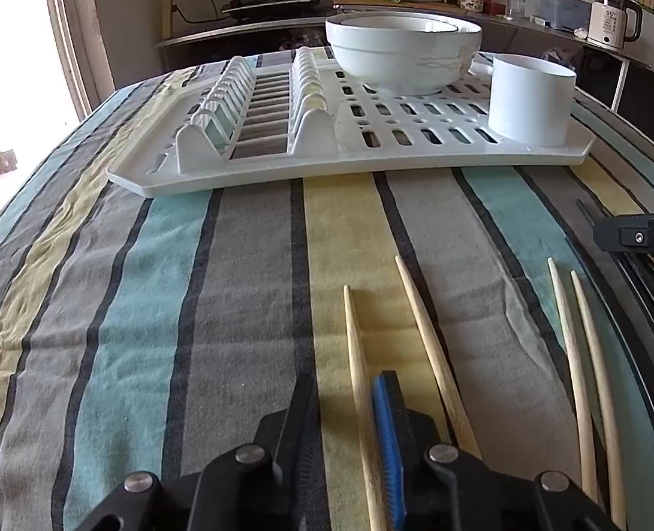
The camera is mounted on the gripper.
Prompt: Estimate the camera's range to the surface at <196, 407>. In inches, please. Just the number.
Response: 4.9

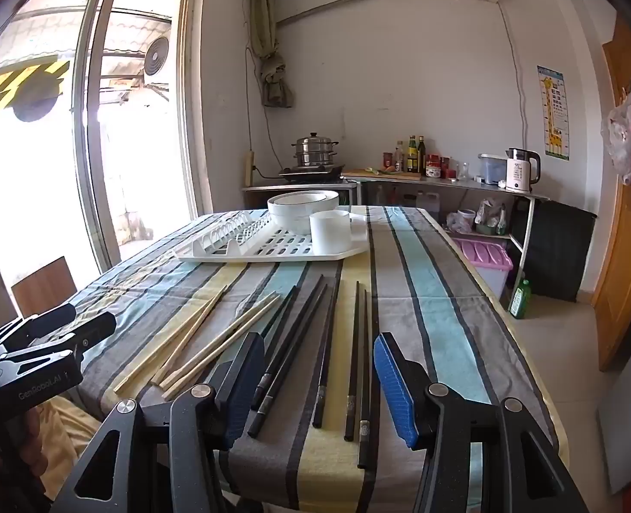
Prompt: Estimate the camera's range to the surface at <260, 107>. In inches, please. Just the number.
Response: 65.2

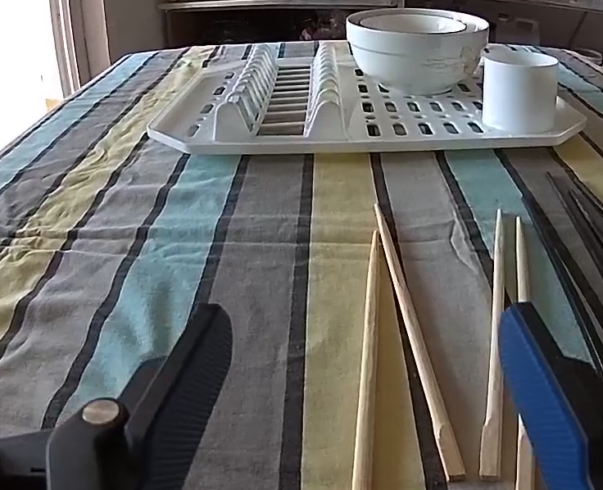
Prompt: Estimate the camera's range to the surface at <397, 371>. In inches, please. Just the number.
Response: 8.4

